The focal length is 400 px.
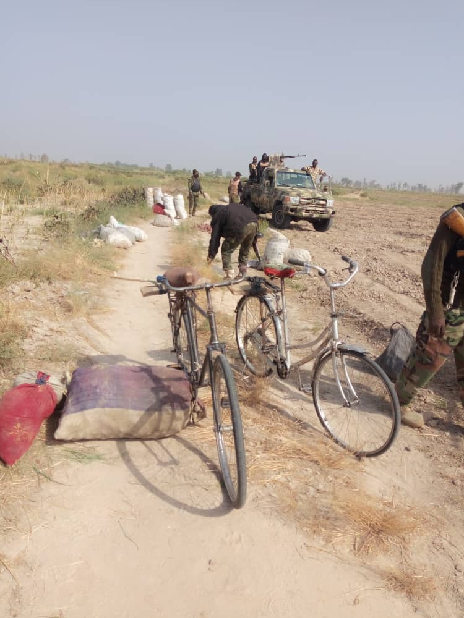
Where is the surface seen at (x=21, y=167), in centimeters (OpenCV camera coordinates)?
(-1474, -996, 2827)

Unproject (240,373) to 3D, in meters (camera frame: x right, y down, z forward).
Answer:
(0.08, 0.61, 3.78)

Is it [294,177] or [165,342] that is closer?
[165,342]

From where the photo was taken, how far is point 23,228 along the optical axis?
32.0ft

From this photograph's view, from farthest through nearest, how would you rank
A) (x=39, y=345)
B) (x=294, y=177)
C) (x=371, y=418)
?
1. (x=294, y=177)
2. (x=39, y=345)
3. (x=371, y=418)

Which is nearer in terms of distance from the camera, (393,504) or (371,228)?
(393,504)

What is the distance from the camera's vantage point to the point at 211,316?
242 cm

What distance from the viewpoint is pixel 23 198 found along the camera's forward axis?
11.6 metres

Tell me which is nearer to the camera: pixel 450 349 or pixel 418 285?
pixel 450 349

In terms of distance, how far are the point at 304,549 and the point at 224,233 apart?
16.7 feet

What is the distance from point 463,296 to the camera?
278cm

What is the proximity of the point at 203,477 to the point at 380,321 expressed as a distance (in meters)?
3.64

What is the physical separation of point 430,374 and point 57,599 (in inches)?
105

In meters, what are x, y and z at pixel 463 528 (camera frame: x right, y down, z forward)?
(1.32, 1.25, 2.27)

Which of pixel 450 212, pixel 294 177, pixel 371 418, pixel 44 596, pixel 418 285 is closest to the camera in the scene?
pixel 44 596

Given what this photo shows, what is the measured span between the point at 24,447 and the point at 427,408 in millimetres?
3112

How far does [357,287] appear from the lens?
22.8 feet

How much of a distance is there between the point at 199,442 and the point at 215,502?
21.6 inches

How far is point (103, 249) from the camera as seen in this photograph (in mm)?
8056

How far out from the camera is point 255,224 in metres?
6.48

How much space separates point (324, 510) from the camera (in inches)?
90.1

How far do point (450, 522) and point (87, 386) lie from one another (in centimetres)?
235

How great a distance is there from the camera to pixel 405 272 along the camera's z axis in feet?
25.8
